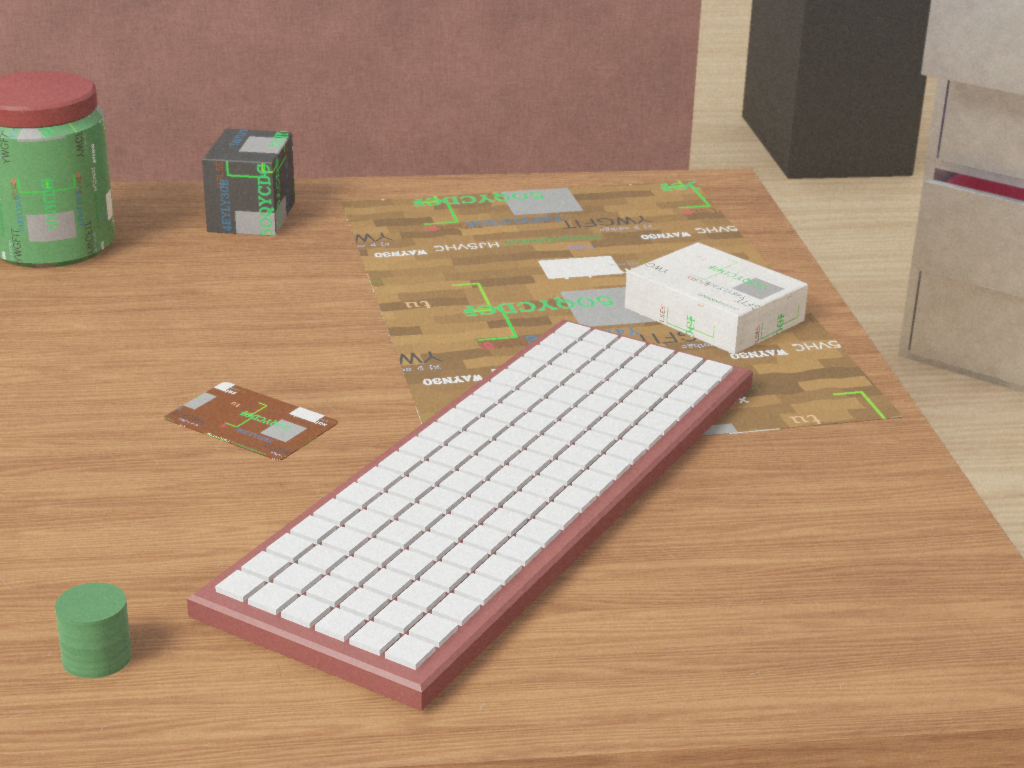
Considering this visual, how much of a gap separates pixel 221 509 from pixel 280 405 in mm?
114

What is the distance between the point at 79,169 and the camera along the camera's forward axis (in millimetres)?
1112

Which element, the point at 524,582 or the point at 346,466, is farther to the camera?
the point at 346,466

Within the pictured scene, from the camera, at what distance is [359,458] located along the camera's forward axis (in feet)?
3.014

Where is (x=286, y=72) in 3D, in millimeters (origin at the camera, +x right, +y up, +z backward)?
(-205, 283, -1522)

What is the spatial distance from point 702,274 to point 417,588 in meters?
0.383

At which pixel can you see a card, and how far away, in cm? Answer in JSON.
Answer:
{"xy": [251, 421], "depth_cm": 95.1}

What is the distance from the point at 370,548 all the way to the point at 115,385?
25.7 centimetres

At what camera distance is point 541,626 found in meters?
0.785

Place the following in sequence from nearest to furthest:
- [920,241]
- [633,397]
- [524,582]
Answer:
1. [524,582]
2. [633,397]
3. [920,241]

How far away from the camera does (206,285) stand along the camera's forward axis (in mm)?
1116

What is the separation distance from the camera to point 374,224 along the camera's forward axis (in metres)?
1.215

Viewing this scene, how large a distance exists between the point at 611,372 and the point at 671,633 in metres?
0.233

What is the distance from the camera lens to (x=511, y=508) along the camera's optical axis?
844 millimetres

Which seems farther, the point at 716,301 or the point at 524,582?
the point at 716,301

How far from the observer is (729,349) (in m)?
1.041

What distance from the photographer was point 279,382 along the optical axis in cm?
99.6

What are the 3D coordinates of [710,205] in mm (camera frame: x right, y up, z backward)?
(150, 135, -1263)

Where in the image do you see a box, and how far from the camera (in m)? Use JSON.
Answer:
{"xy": [716, 297], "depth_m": 1.050}
